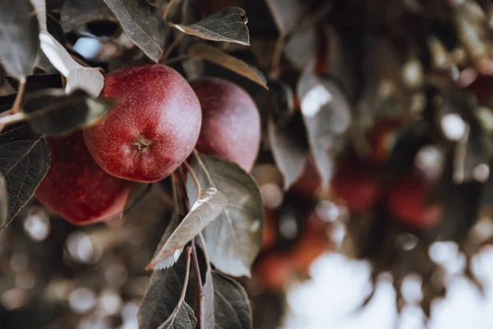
I'm about to grab the leaf in shadow at [323, 119]. How wide is it?
[a] 0.04 m [b] 0.02 m [c] 0.07 m
a
Judging true size rather than image size, which is larger, the leaf in shadow at [323, 119] or the dark green leaf at [236, 217]?
[a] the leaf in shadow [b] the dark green leaf
a
How wide must the gripper open to fit around the dark green leaf at [236, 217]?
[a] 0.02 m [b] 0.03 m [c] 0.06 m [d] 0.04 m
d
The red apple at [145, 123] width?
[a] 0.05 m [b] 0.07 m
b
Who is nearer to the camera, the red apple at [145, 123] or the dark green leaf at [236, 217]?
[a] the dark green leaf [b] the red apple
b
what depth is the leaf in shadow at [323, 119] at
[a] 0.63 m [b] 0.43 m [c] 0.91 m [d] 1.33 m
a
